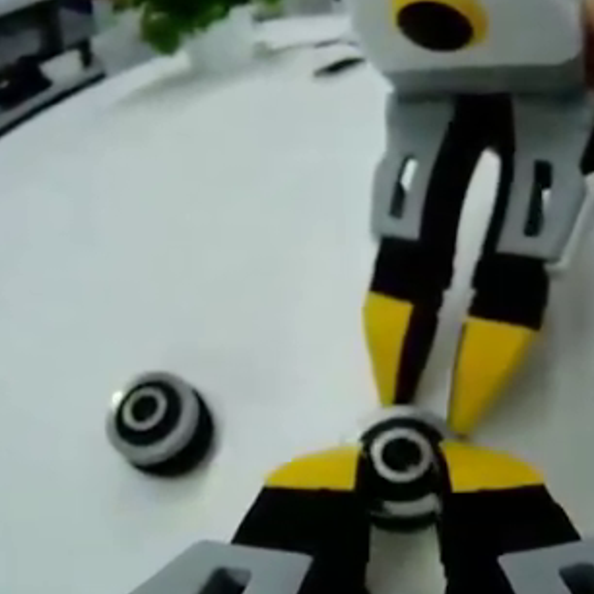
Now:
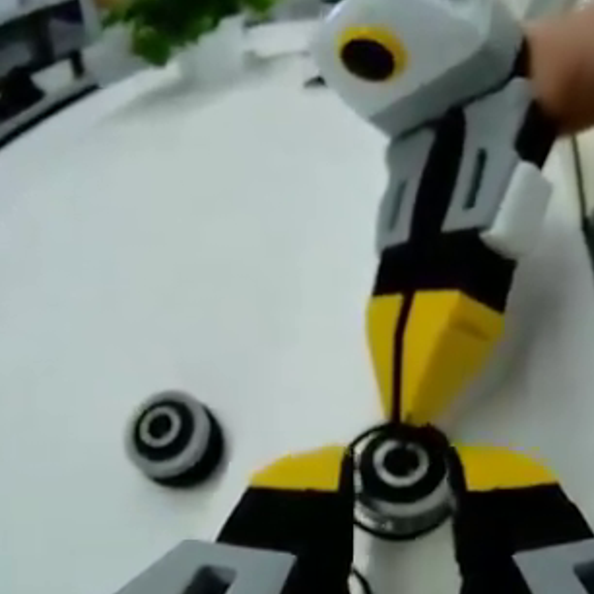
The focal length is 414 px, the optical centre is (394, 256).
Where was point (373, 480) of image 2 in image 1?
[374, 476]
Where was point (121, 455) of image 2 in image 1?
[104, 439]
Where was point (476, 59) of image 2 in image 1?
moved
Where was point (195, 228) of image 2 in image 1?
[196, 208]
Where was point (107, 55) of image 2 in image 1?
[116, 45]
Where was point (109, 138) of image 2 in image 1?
[114, 123]
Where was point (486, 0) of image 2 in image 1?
moved
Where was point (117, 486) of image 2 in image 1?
[98, 472]
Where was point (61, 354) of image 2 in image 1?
[50, 333]
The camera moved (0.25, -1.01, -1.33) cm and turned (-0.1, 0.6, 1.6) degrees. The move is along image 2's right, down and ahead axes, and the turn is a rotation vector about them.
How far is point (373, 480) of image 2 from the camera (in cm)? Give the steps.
In image 1: (374, 476)
Lens distortion: too large to triangulate
Depth ≈ 12.9 cm
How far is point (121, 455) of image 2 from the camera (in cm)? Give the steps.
In image 1: (104, 439)
Lens distortion: too large to triangulate
Depth ≈ 14.8 cm
